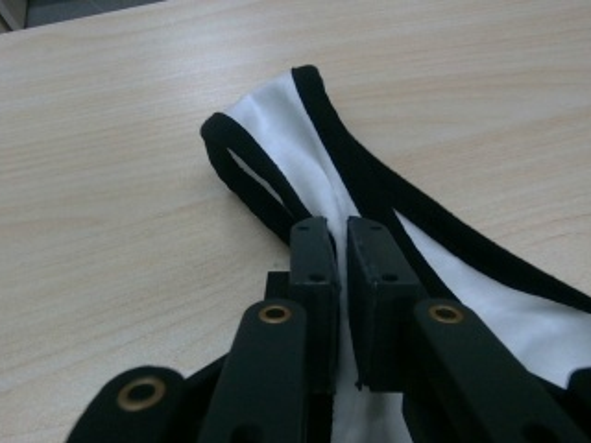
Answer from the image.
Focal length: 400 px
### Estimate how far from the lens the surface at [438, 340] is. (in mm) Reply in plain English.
Along the camera's viewing axis, the surface at [438, 340] is 62 mm out.

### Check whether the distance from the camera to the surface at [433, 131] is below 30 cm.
yes

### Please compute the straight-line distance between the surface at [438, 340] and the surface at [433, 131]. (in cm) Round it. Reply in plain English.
A straight line from the surface at [438, 340] to the surface at [433, 131] would be 10 cm long.

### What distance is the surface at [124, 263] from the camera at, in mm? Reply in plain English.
From the lens, the surface at [124, 263] is about 128 mm away.

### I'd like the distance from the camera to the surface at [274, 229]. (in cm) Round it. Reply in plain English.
The depth of the surface at [274, 229] is 12 cm.

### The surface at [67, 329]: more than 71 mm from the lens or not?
yes

